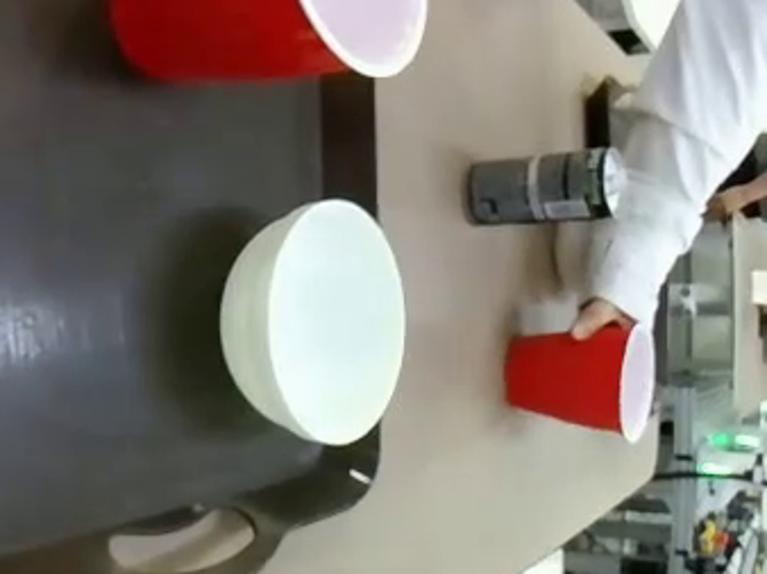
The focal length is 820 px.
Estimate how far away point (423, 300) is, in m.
0.562
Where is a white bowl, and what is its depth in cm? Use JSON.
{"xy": [314, 318], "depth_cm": 36.0}
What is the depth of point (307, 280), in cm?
35.3
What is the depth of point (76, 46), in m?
0.302
